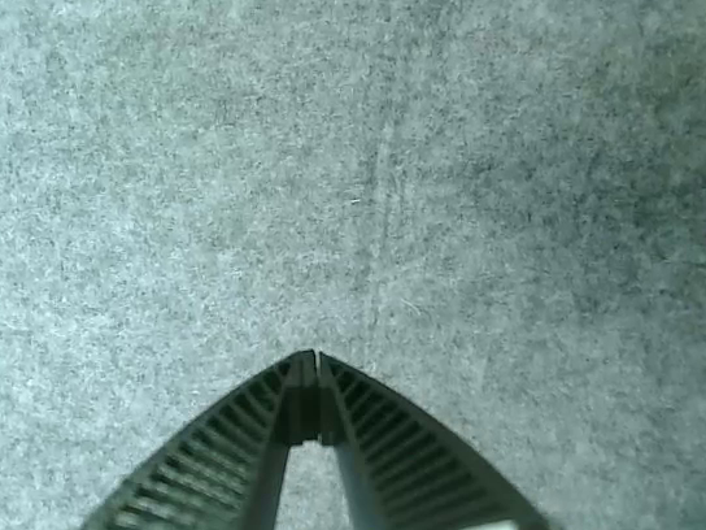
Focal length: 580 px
1. I want to know how far the surface at (606, 261) is from the camera.
0.218 metres.
2. I want to know how far the surface at (129, 525) is from the camera.
0.081 metres.
3. I want to know how far the surface at (168, 412) is from the camera.
0.260 metres.
4. I want to know how far the surface at (383, 178) is from the camera.
0.235 metres.
